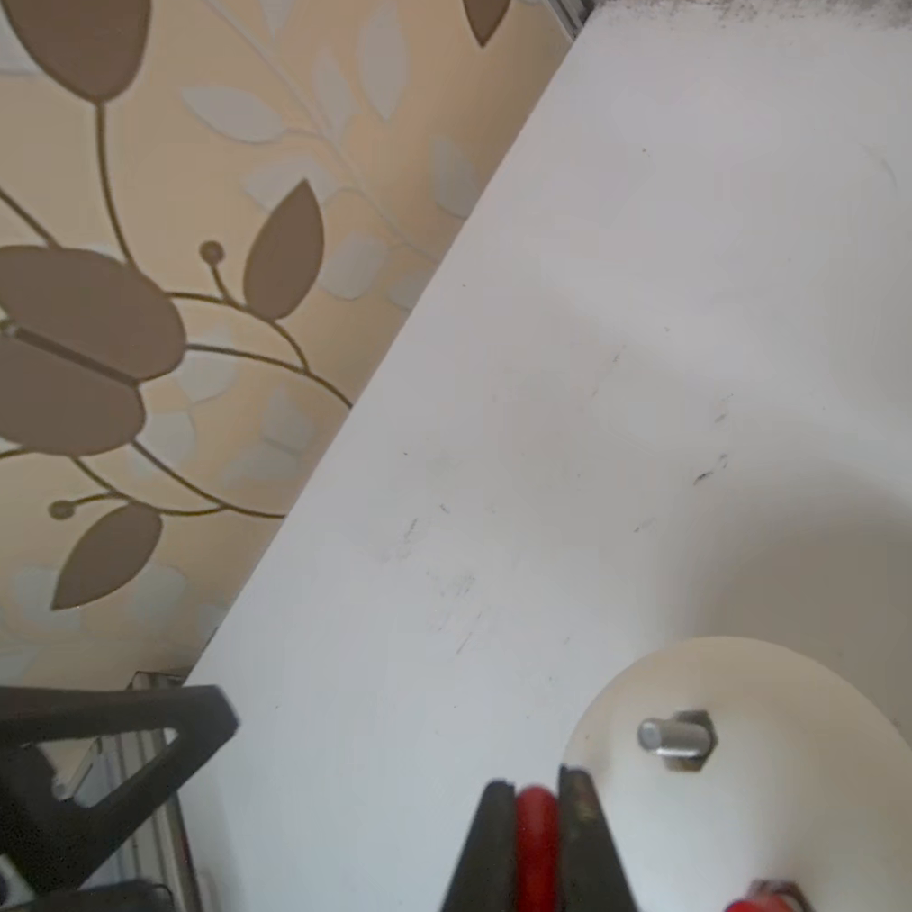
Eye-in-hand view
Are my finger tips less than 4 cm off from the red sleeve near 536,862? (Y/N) Y
